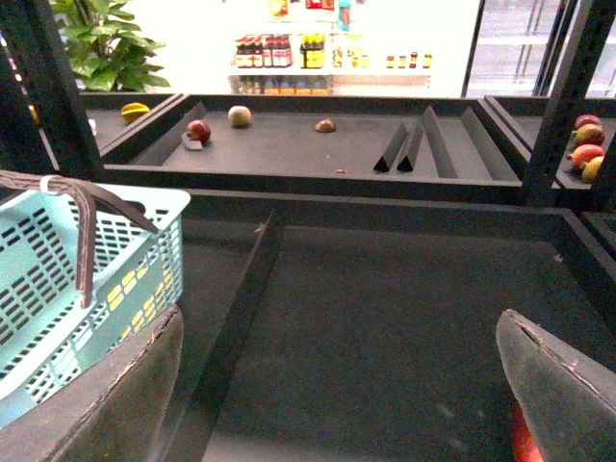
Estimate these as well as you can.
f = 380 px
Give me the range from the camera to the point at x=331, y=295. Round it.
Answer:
The z-distance from the camera to the point at x=331, y=295 is 27 inches.
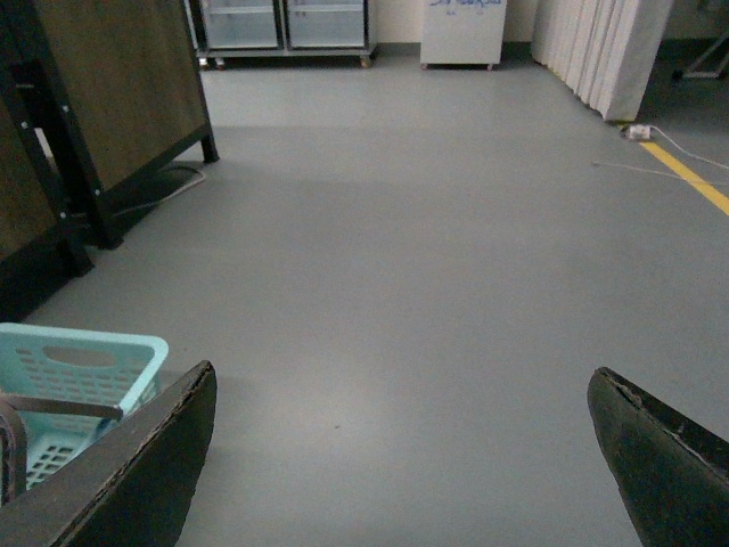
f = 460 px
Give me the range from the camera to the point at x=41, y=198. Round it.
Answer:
The z-distance from the camera to the point at x=41, y=198 is 38 inches.
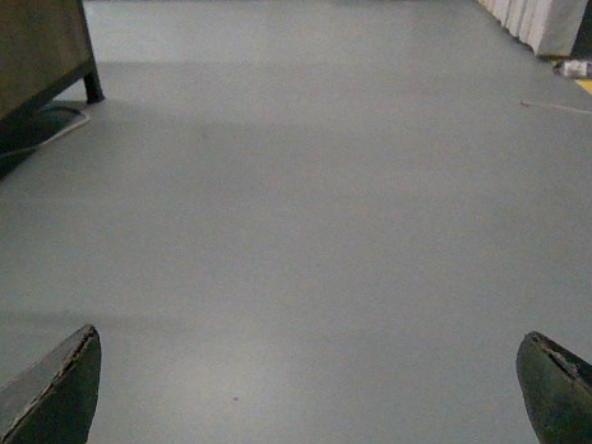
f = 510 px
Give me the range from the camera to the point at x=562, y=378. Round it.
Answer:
The z-distance from the camera to the point at x=562, y=378 is 3 inches.
